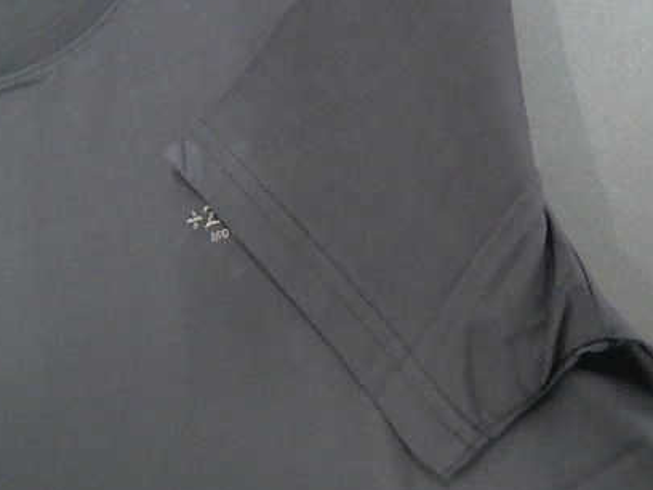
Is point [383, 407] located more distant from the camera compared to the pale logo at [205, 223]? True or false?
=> False.
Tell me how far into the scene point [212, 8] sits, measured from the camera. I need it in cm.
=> 32.7 cm.
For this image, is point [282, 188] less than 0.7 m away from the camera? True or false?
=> True.
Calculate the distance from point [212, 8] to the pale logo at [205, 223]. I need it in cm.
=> 9.5 cm.
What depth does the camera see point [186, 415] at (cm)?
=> 30.3 cm.
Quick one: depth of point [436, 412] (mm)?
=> 256 mm.
